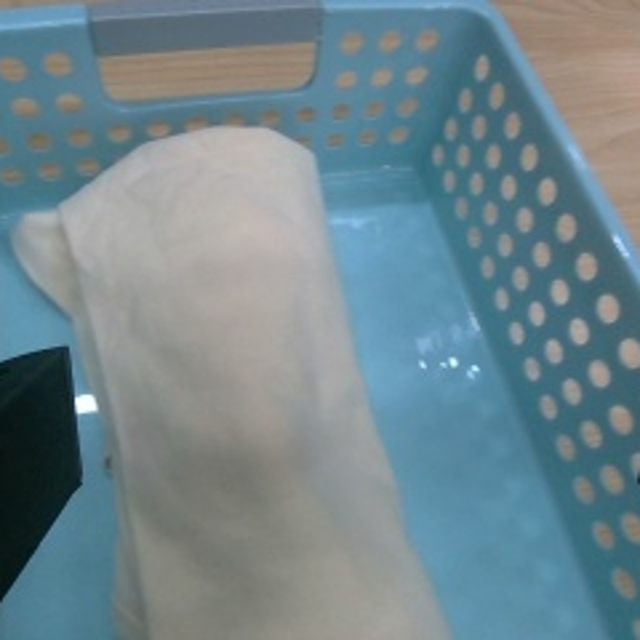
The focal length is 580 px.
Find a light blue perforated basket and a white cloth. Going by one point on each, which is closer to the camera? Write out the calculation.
Light blue perforated basket: at (516, 326), depth ≈ 22.1 cm
White cloth: at (182, 254), depth ≈ 19.5 cm
Compare the depths: 19.5 < 22.1
Closer: white cloth
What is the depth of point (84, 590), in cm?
18.7
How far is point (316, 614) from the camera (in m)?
0.148
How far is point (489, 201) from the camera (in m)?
0.227
